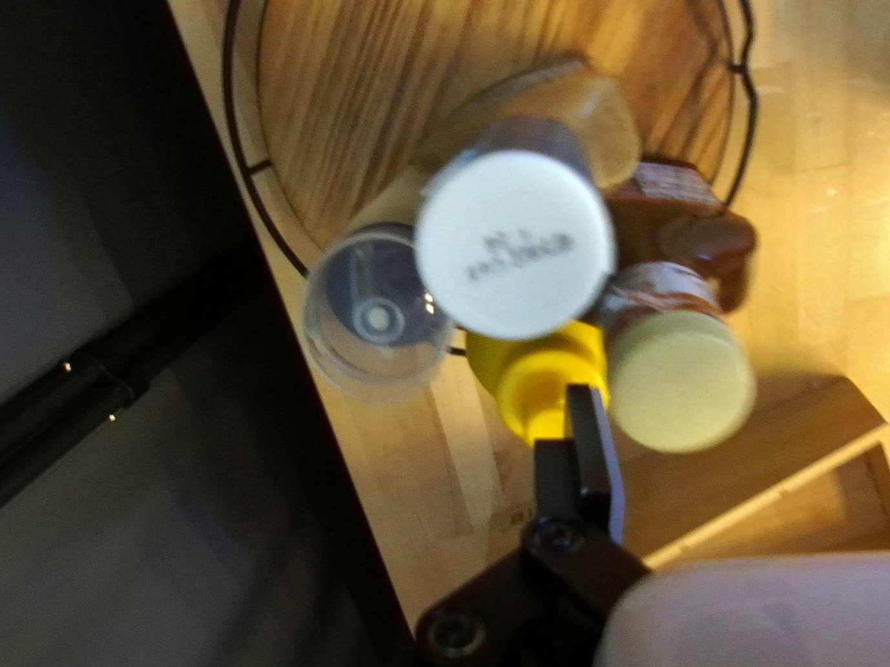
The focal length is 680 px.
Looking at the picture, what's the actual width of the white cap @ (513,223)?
about 41 mm
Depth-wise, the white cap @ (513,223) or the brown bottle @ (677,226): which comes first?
the white cap
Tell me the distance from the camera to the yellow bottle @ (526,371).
about 226 mm
